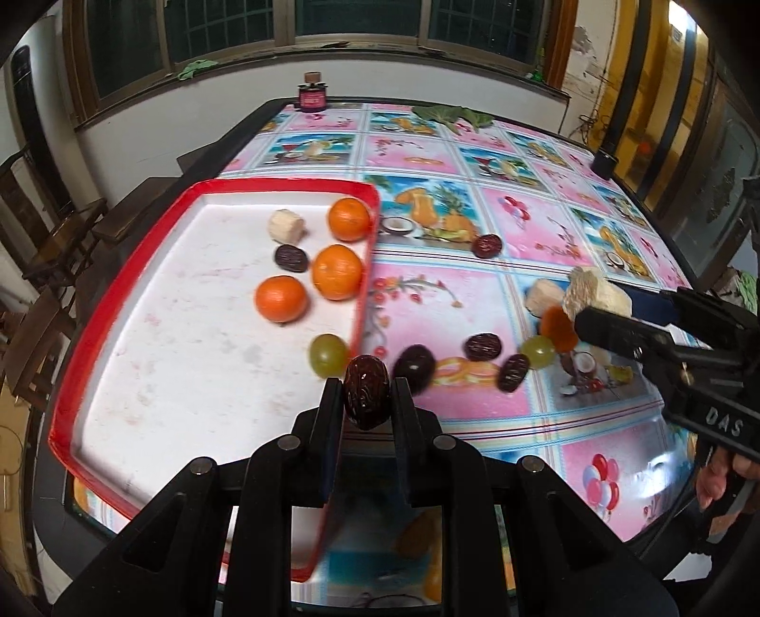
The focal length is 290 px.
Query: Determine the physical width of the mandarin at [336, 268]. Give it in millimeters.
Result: 33 millimeters.
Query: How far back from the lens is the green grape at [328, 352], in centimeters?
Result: 16.0 centimeters.
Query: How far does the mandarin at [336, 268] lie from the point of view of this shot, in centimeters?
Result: 18.6 centimeters.
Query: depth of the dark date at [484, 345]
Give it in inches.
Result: 6.9 inches.
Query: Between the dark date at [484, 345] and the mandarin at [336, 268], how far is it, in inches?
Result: 4.2 inches.
